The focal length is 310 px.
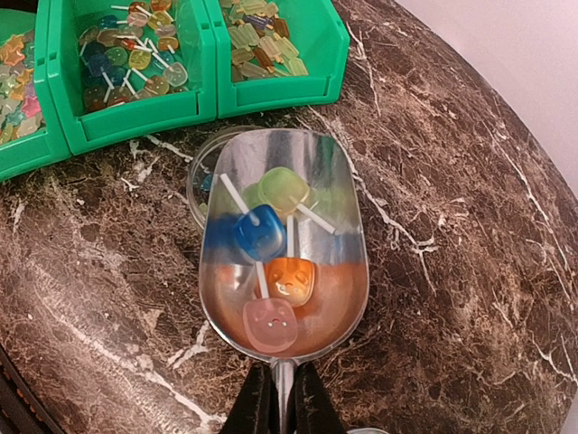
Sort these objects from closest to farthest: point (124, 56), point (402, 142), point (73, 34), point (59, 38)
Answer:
point (59, 38) → point (73, 34) → point (124, 56) → point (402, 142)

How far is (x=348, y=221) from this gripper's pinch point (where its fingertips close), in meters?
0.060

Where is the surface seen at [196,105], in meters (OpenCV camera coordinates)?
(-0.065, -0.087, 0.224)

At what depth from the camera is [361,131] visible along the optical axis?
0.998 ft

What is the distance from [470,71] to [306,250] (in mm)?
496

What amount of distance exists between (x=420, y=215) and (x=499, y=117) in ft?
0.921

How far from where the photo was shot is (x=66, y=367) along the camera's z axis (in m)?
0.178

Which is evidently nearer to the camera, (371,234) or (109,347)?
(109,347)

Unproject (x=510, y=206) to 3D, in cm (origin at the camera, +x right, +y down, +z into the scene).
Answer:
(30.2, -1.4, 32.9)

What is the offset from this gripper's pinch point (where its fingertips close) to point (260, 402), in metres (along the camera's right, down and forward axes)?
(-0.006, -0.005, -0.024)

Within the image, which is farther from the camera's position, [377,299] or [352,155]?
[352,155]

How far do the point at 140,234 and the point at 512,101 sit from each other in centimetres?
59.5

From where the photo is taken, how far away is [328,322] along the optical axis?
95mm

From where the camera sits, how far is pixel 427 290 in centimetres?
26.3

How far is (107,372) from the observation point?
0.186m

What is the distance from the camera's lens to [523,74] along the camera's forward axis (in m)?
0.375

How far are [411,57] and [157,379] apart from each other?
48.0cm

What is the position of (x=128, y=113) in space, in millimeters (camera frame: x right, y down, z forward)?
(-112, -77, 202)

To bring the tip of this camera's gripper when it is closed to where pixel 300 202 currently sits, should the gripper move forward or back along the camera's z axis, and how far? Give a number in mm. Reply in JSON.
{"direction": "forward", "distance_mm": 26}

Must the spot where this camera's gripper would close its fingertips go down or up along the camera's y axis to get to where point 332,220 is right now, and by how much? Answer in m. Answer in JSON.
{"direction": "up", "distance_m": 0.051}

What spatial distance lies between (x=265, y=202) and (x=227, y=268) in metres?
0.030

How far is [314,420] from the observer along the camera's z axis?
2.40 inches

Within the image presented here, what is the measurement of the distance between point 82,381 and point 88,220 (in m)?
0.127

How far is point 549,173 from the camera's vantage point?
0.386 metres

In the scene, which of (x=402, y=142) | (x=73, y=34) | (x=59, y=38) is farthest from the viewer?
(x=402, y=142)

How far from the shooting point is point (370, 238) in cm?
26.7

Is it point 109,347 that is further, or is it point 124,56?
point 124,56
